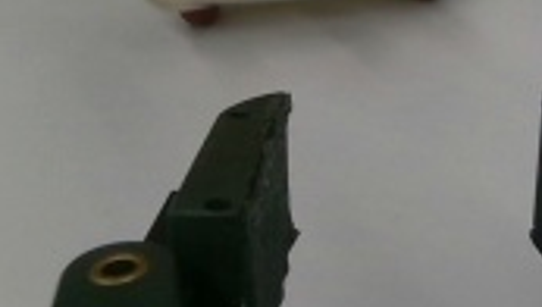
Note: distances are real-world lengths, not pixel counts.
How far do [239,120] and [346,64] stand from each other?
16.0cm

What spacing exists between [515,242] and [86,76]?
0.555ft

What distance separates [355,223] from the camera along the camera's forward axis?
205 mm

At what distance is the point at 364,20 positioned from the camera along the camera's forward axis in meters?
0.265

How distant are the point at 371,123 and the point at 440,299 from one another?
6.8cm

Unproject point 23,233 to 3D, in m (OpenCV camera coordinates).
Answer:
(-0.075, 0.024, 0.224)

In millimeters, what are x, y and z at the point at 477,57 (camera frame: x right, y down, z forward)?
(76, -35, 242)

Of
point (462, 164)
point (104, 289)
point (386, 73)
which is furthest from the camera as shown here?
point (386, 73)

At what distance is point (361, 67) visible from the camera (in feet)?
0.815

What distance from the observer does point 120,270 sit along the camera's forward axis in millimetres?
74

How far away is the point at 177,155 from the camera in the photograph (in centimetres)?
23.5

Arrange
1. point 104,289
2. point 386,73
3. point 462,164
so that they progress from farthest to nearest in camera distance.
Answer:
point 386,73 → point 462,164 → point 104,289

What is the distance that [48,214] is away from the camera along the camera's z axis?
22.7 cm

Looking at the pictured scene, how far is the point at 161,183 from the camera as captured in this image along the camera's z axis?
0.228m

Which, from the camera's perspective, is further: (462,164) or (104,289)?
(462,164)

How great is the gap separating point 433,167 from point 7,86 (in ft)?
0.542

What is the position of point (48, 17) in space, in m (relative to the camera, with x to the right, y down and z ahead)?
(-0.093, -0.058, 0.299)

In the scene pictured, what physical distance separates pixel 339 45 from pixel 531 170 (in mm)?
89

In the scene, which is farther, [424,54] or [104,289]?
[424,54]

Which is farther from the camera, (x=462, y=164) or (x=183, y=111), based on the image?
(x=183, y=111)

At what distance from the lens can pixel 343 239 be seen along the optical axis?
0.202 meters

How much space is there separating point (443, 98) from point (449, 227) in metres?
0.053

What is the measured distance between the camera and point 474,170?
210mm
